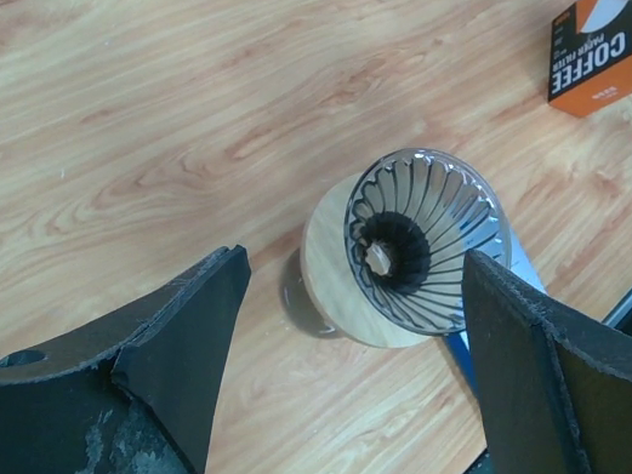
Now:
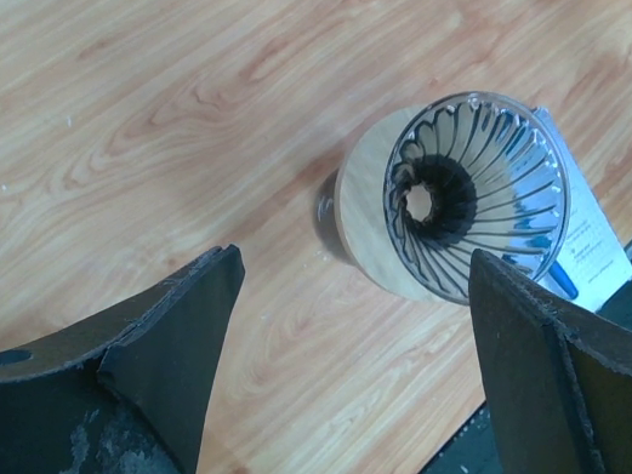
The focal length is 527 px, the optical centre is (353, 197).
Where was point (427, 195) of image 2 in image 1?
[385, 254]
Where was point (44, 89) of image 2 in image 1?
[45, 143]
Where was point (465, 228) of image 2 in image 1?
[420, 280]
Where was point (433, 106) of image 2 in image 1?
[392, 155]
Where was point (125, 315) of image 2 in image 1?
on the gripper
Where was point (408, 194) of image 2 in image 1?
[367, 252]
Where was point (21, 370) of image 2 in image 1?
on the gripper
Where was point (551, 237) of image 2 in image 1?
hidden
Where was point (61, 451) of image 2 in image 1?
on the gripper
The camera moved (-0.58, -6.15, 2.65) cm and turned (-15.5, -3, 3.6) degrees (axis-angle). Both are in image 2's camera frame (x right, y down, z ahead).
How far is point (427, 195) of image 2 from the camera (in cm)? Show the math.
Same point in image 1: (385, 254)
Lens distortion: small
With the camera's turn undone = (385, 254) rotated by (15.5, 3, -3.6) degrees = (412, 107)
Parallax in y = 107 − 195 = -88 px
Pixels from centre = 107 − 197 = -90 px
Depth = (focal length × move down − pixels from centre × move ahead) ÷ parallax = (527 × (-6.15) − (-90) × 2.65) ÷ (-88) = (-3241.05 − (-238.5)) ÷ (-88) = -3002.55 ÷ (-88) = 34.1 cm
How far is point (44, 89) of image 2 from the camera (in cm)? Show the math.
Same point in image 1: (45, 143)
Lens distortion: small
With the camera's turn undone = (45, 143) rotated by (15.5, 3, -3.6) degrees = (56, 15)
Parallax in y = 15 − 89 = -74 px
Pixels from centre = 15 − 197 = -182 px
Depth = (focal length × move down − pixels from centre × move ahead) ÷ parallax = (527 × (-6.15) − (-182) × 2.65) ÷ (-74) = (-3241.05 − (-482.3)) ÷ (-74) = -2758.75 ÷ (-74) = 37.3 cm
